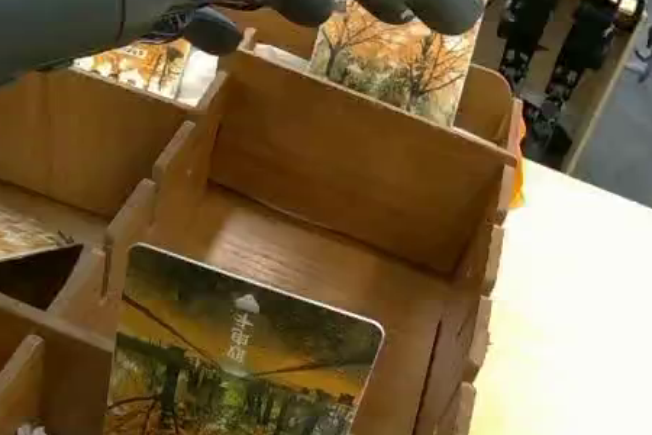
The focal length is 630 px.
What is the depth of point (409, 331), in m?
0.21
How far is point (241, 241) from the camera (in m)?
0.22
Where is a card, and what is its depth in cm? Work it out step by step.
Position in the image: (245, 360)
Edges: (117, 344), (352, 423)
Size in pixels = √((352 − 117)² + (423 − 344)²) = 248 px
True size ≈ 4.9 cm
Depth = focal length × true size / size in pixels = 630 × 4.9 / 248 = 12.4 cm
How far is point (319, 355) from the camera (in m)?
0.12
